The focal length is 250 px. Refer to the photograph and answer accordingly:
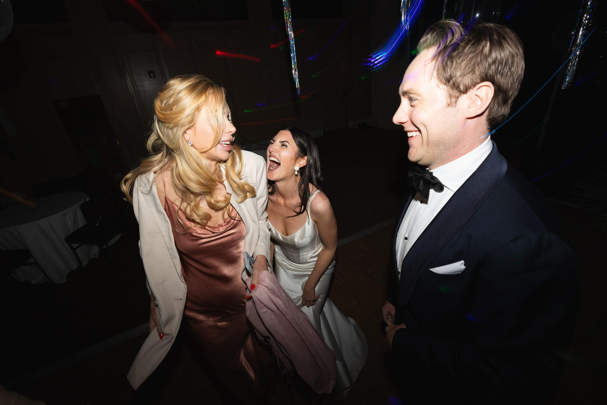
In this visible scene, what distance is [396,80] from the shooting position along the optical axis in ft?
33.3

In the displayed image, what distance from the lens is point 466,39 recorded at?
3.22 feet

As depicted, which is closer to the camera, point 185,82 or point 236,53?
point 185,82

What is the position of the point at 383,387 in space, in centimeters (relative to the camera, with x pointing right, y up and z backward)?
(69, -160, -215)

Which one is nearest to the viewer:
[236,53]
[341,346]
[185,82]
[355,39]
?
[185,82]

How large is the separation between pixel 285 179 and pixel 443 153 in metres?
1.25

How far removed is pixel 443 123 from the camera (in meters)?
1.04

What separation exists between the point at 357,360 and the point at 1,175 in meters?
8.16

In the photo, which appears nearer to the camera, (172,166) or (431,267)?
(431,267)

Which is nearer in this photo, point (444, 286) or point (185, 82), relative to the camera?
point (444, 286)

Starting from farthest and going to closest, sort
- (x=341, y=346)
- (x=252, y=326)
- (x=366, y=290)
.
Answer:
(x=366, y=290) → (x=341, y=346) → (x=252, y=326)

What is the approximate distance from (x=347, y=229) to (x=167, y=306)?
3205 mm

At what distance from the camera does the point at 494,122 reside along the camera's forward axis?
1044mm

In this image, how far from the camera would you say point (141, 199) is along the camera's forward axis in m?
1.52

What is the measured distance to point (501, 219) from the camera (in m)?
0.91

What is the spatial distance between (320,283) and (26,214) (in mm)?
4599

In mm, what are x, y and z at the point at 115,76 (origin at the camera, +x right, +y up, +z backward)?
(-5482, 3657, -7219)

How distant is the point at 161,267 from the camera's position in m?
1.57

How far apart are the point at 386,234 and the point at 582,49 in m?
4.67

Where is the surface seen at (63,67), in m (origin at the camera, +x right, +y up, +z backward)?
(-6.37, 3.57, -6.59)

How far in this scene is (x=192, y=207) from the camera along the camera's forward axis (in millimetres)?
1612

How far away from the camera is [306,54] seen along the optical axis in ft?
31.4

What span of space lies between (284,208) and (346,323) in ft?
4.21
